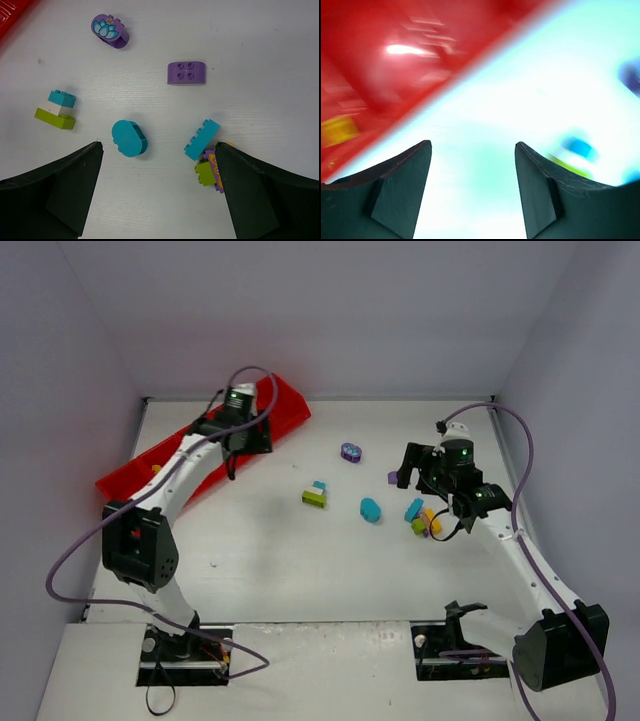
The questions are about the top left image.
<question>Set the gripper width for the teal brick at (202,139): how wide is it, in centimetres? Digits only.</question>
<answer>2.0</answer>
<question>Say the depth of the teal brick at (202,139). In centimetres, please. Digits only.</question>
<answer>28.4</answer>
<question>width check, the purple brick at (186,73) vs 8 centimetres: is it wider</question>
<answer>No</answer>
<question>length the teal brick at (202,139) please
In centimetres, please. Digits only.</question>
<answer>6.3</answer>
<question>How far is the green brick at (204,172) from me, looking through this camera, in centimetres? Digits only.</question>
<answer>28.0</answer>
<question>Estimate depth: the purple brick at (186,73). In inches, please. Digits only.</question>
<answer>12.1</answer>
